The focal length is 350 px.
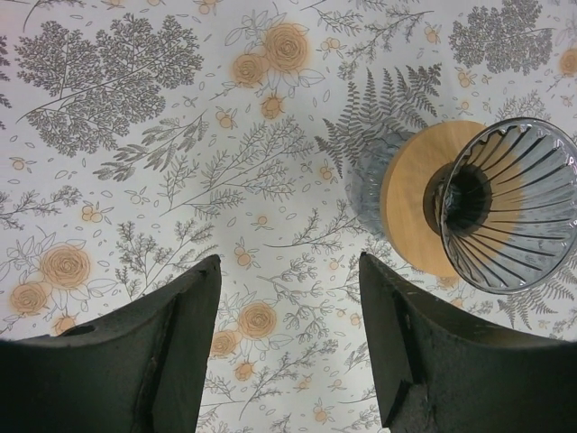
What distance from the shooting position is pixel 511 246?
25.1cm

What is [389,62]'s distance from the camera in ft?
1.16

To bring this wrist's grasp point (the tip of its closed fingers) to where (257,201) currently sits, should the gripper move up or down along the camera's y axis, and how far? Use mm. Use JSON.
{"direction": "up", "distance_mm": 35}

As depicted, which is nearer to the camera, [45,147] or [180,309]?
[180,309]

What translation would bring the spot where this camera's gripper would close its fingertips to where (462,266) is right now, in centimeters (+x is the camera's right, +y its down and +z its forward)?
(10.8, 1.1, 7.2)

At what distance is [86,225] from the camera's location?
0.31 m

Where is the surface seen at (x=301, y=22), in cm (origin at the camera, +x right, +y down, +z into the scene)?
(0.7, -18.2, 32.7)

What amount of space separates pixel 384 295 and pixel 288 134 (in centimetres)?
25.6

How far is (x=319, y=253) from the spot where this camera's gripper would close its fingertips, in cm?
21.7

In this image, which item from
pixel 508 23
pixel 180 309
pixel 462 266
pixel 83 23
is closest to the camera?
pixel 180 309

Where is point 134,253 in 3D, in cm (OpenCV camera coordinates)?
(-14.6, 3.3, 32.2)

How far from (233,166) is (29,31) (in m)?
0.19

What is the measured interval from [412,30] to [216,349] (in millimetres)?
376

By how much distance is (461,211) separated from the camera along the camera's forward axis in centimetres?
28.3

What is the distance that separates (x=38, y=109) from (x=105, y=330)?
0.30 metres

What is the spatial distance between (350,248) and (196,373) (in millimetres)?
276

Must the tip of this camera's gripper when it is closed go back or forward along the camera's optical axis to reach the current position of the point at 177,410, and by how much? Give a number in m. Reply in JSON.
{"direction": "back", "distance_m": 0.058}

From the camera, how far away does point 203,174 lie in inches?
12.83

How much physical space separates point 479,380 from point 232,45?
328 mm

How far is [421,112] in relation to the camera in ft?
1.21

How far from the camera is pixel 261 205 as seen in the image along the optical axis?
34.3cm

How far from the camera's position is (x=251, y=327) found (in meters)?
0.36

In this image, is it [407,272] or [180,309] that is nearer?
[180,309]

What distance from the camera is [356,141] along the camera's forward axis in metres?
0.36

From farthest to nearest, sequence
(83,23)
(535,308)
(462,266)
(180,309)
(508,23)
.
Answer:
(535,308) > (508,23) > (83,23) > (462,266) > (180,309)

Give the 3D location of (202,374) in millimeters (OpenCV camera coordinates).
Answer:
(-30, 52, 115)
